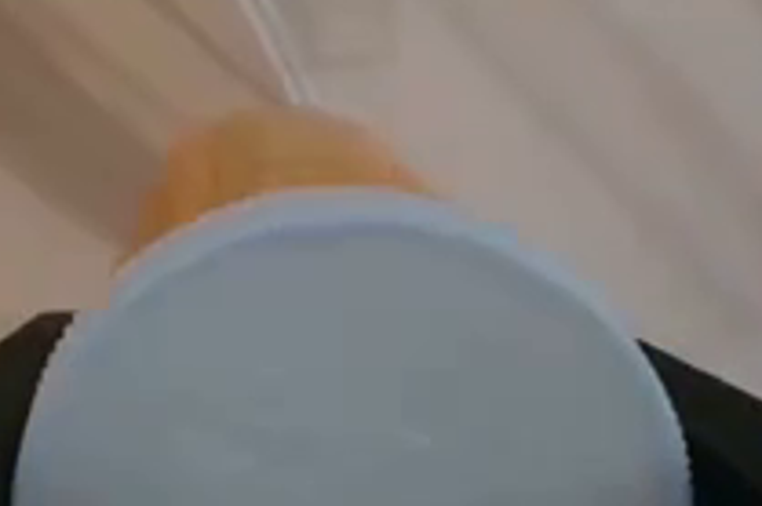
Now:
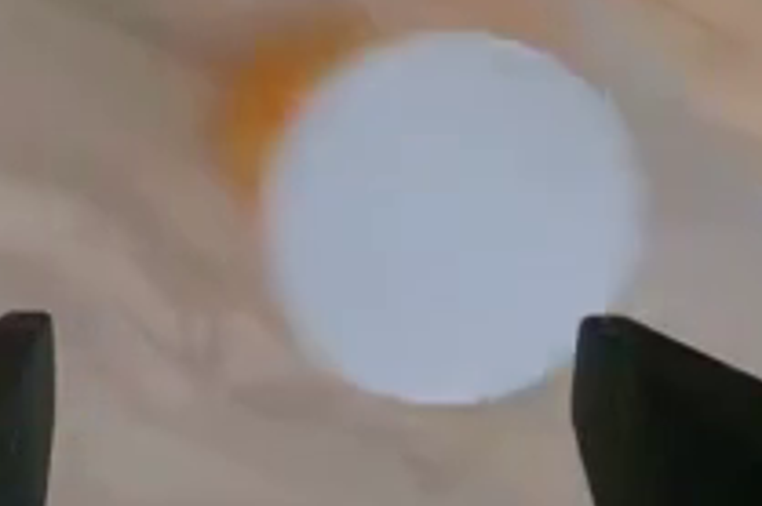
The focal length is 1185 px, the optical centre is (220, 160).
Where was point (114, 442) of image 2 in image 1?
[510, 208]
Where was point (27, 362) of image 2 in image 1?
on the gripper
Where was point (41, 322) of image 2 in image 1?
on the gripper
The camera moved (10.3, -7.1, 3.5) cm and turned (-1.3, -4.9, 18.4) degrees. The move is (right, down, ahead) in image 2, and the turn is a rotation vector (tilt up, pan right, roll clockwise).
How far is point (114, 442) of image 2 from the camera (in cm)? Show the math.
Match in image 1: (510, 208)
Lens distortion: small
Corrected for the turn = (510, 208) rotated by (1.3, 4.9, -18.4) degrees = (614, 70)
Parallax in x = 614 - 114 = 500 px
Pixels from centre = 614 - 220 = 394 px
Depth = (focal length * move right - pixels from centre * move ahead) / parallax = (1185 * 10.3 - 394 * 3.5) / 500 = (12205.5 - 1379) / 500 = 10826.5 / 500 = 21.7 cm
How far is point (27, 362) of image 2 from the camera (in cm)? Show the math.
Match in image 1: it moves with the camera, so can't triangulate
Depth ≈ 9.4 cm
